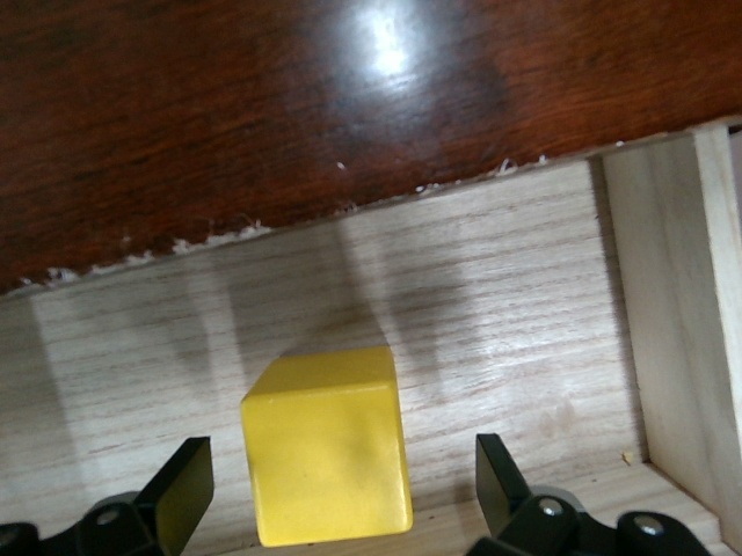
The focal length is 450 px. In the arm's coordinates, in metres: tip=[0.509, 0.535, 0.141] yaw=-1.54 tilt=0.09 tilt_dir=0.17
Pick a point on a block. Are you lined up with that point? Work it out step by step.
Block: pixel (327, 445)
Spot straight below the gripper: (344, 443)
Offset right in the picture ≈ -0.003 m
Offset up in the picture ≈ 0.009 m
Picture right, in the arm's axes = (cos(yaw), sin(yaw)) = (cos(-1.54), sin(-1.54)) = (0.031, -1.000)
Picture up, in the arm's axes = (-sin(yaw), cos(yaw)) = (1.000, 0.031)
Move = offset right × picture right + offset up × picture up = -0.003 × (0.031, -1.000) + 0.009 × (1.000, 0.031) = (0.009, 0.003) m
Goal = tip + move = (0.509, 0.535) + (0.009, 0.003) = (0.518, 0.538) m
Distance to move = √(0.009² + 0.003²) = 0.009 m
Lined up (within 0.02 m)? 0.009 < 0.02, so yes
